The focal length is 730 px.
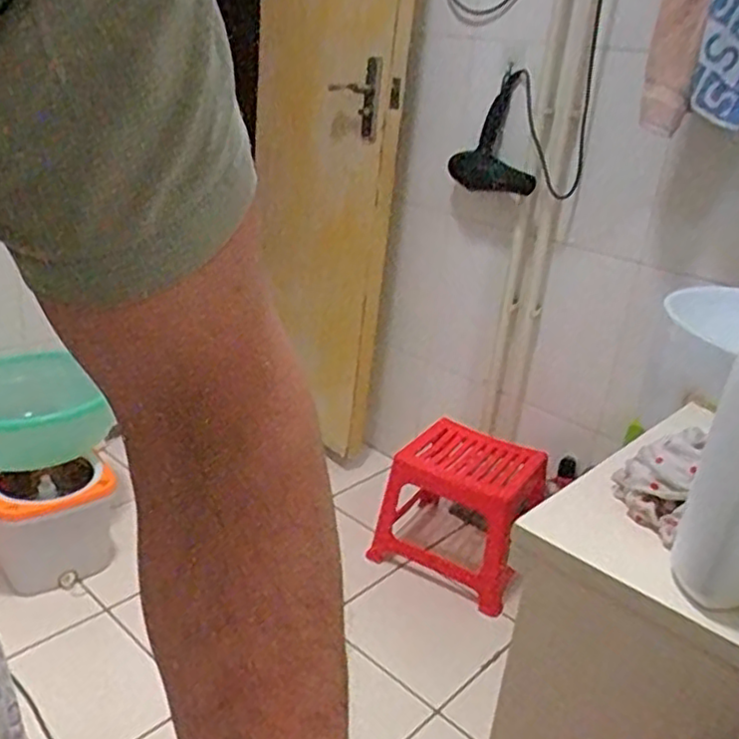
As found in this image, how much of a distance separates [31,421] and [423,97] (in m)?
1.174

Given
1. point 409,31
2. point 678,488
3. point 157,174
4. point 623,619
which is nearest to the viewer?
point 157,174

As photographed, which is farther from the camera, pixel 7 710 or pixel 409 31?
pixel 409 31

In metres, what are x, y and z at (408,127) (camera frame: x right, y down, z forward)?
(0.091, -0.557, 1.676)

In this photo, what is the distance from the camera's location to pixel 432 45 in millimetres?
1649

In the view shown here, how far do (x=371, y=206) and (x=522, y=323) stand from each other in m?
0.473

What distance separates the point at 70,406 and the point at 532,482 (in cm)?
108.7

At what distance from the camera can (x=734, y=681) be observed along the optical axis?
521 millimetres

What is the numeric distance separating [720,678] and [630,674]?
75mm

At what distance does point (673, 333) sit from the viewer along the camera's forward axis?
1.070m

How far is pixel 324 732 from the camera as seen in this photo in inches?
11.44

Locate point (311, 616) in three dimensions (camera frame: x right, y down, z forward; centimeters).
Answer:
(-2.3, 9.8, 28.9)

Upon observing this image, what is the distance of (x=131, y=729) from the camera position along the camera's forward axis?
1396mm

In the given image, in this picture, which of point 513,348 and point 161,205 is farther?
point 513,348

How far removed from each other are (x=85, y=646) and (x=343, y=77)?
4.396 ft

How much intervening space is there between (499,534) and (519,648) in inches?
39.65

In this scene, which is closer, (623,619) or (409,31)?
(623,619)

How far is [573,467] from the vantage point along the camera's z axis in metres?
1.791

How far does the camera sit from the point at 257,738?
0.273 m

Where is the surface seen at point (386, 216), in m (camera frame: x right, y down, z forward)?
(0.042, -0.367, 1.746)

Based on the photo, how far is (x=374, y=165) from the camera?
170.1 cm

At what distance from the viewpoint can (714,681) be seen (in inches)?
20.91

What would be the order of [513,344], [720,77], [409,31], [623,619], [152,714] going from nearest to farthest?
[623,619], [720,77], [152,714], [409,31], [513,344]
